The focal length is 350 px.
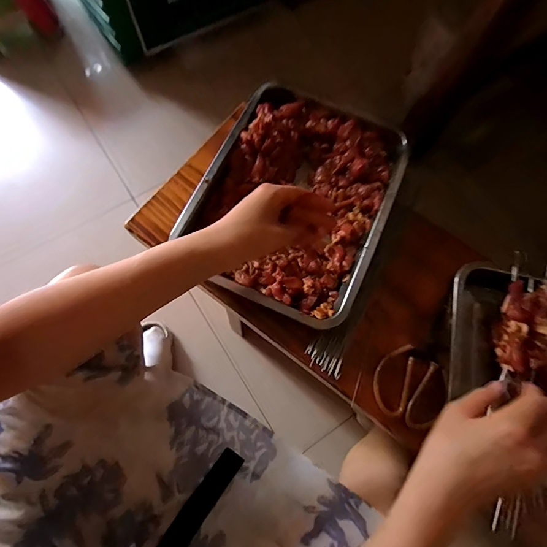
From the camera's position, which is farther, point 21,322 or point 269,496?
point 269,496

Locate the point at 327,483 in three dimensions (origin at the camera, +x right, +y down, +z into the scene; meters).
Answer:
(0.067, 0.258, 0.426)

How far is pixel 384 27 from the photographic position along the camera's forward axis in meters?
1.398

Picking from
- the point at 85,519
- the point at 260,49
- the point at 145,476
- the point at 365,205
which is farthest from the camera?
the point at 260,49

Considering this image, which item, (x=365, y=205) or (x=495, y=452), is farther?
(x=365, y=205)

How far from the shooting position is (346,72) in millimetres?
1530

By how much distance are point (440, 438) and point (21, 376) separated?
0.379 meters

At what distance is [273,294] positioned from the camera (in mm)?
480

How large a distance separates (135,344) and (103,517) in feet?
0.656

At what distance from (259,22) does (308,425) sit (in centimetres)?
134.1

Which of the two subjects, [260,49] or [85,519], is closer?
[85,519]

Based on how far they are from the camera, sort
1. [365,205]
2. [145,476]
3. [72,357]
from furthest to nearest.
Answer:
1. [365,205]
2. [145,476]
3. [72,357]

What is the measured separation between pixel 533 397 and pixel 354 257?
10.13 inches

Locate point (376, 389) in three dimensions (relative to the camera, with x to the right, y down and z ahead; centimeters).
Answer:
(13.8, 15.5, 46.5)

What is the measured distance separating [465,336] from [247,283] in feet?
1.023

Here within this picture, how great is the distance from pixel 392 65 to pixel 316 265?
1418mm

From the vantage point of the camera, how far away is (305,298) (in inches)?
18.75

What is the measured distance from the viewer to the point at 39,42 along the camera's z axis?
121.5 cm

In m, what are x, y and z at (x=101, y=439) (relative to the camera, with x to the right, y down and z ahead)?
(-0.200, 0.193, 0.404)

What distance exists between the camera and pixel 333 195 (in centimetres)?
53.2

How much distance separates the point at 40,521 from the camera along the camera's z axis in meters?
0.370

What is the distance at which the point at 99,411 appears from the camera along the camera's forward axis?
39.6 cm

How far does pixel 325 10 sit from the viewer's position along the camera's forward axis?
129.5 centimetres
